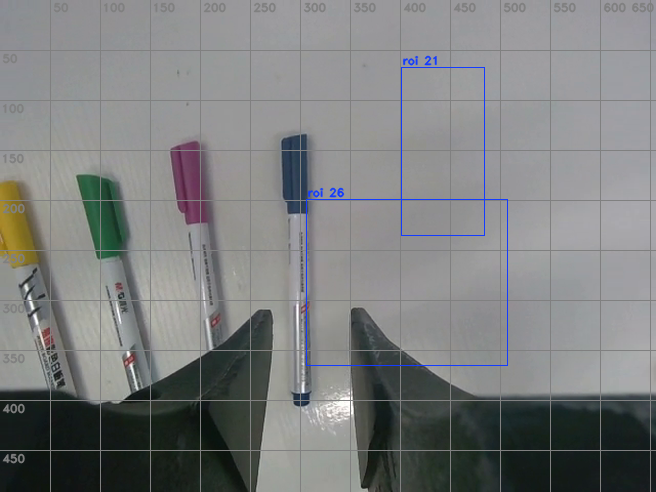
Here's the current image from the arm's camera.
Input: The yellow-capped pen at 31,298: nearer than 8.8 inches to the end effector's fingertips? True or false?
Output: True
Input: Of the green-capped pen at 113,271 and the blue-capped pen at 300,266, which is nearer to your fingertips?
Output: The blue-capped pen
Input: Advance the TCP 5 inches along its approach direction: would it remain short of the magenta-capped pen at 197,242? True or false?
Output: False
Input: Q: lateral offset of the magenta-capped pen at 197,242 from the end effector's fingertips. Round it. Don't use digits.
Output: Left by two inches
